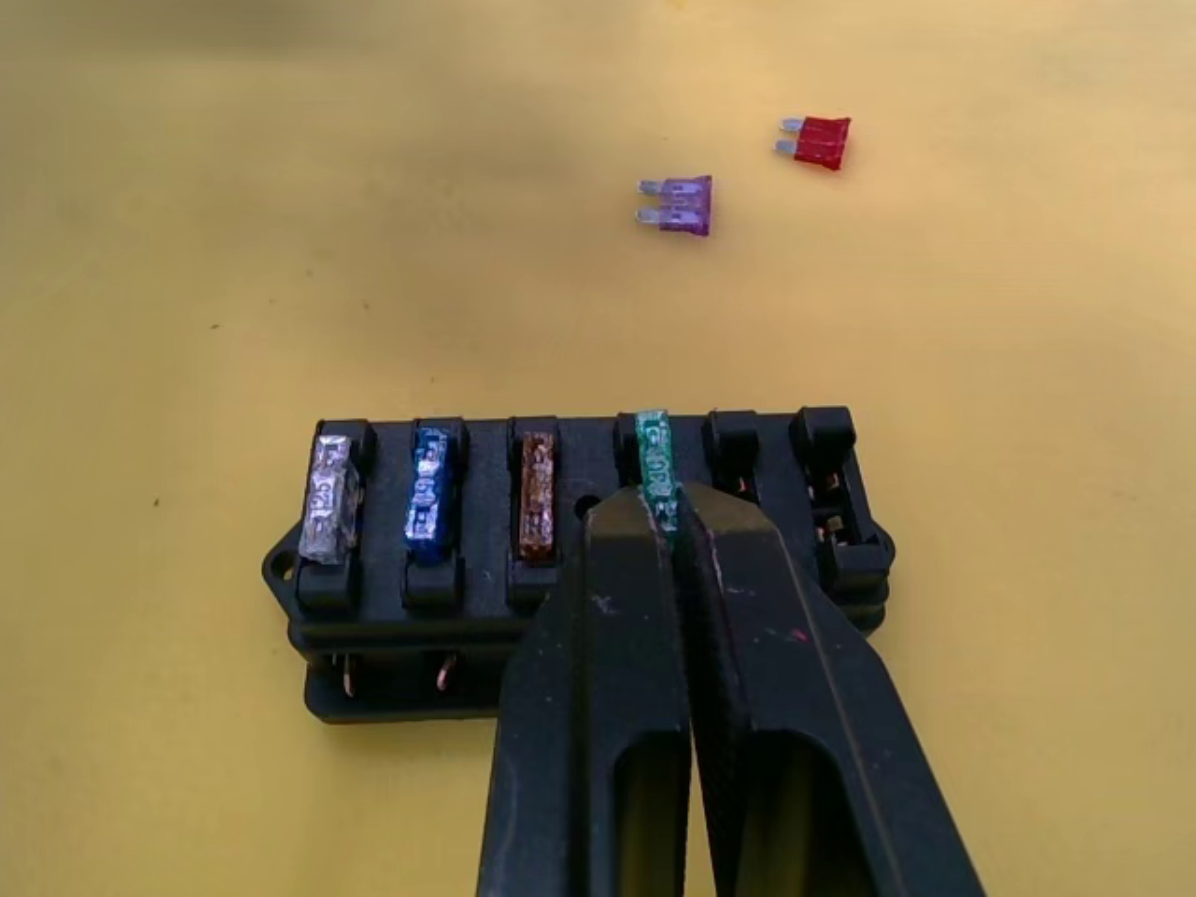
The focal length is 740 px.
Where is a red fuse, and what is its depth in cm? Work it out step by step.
Pixel: (819, 144)
Edges: (783, 129), (845, 145)
Size in pixels = √((845 − 783)² + (145 − 129)²) = 64 px
Physical size ≈ 1.8 cm
Depth = focal length × physical size / size in pixels = 740 × 1.8 / 64 = 20.8 cm
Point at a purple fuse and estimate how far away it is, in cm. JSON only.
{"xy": [683, 210], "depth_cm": 18.2}
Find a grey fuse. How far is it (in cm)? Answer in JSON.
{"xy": [333, 484], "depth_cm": 11.0}
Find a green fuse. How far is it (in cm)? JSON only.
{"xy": [654, 434], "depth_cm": 11.5}
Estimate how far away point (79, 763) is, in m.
0.12
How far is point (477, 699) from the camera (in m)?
0.12
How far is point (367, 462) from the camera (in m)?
0.12
